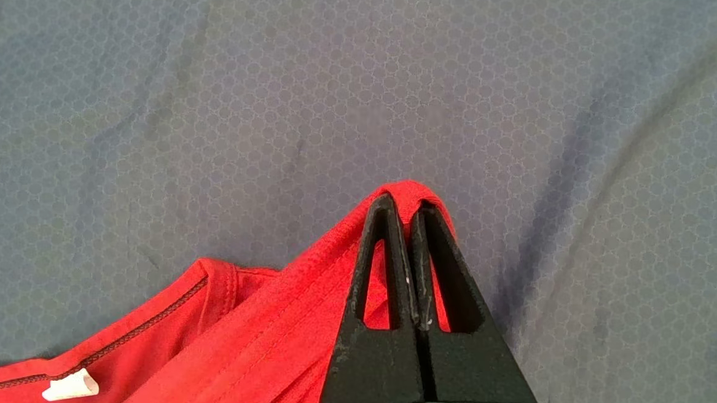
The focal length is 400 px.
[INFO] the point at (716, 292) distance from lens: 0.197 meters
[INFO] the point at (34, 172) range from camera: 0.229 meters
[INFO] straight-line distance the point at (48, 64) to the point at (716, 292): 0.392 meters
